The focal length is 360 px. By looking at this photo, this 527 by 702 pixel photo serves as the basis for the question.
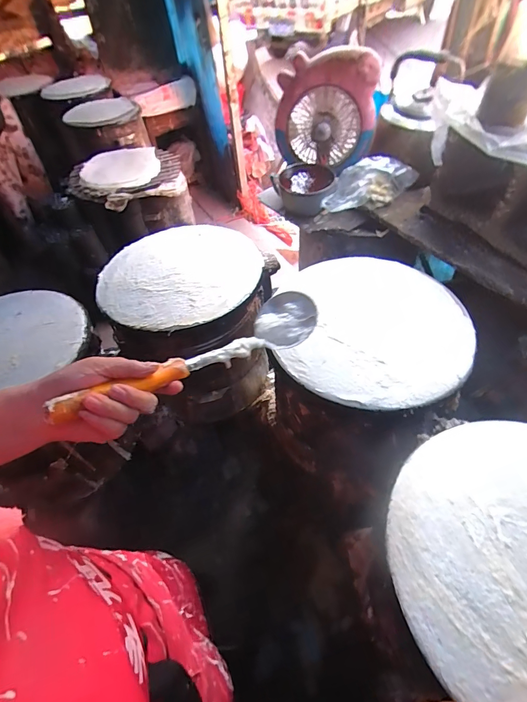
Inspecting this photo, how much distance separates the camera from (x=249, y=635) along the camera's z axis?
3.560 ft

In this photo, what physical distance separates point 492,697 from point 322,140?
3.608 feet

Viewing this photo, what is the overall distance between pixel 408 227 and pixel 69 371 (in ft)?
2.71

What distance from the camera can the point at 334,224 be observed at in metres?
0.93

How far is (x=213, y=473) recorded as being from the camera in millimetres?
1313

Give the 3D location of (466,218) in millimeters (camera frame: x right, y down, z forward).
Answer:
(462, -303, 821)

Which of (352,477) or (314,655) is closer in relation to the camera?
(352,477)

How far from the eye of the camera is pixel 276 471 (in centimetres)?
130.8

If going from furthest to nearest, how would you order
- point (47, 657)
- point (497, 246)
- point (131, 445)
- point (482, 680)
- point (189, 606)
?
point (131, 445)
point (497, 246)
point (189, 606)
point (482, 680)
point (47, 657)

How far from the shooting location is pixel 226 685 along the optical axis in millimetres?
628

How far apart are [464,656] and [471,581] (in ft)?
0.24

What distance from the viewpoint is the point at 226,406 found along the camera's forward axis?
3.253 ft

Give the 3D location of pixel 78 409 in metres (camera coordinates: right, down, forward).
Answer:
(-0.166, 0.053, 0.323)

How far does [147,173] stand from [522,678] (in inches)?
76.25

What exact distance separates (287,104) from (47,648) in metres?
1.08

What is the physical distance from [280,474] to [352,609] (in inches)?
17.69

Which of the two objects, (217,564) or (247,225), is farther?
(247,225)

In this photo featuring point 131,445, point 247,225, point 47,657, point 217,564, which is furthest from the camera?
point 247,225

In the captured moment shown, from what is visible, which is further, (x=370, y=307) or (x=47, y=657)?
(x=370, y=307)

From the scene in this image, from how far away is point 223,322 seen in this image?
762 millimetres

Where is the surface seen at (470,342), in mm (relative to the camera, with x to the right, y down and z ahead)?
(372, -15, 647)

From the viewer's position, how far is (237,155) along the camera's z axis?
253.6 centimetres

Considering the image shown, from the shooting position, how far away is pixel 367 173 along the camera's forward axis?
90.3 centimetres
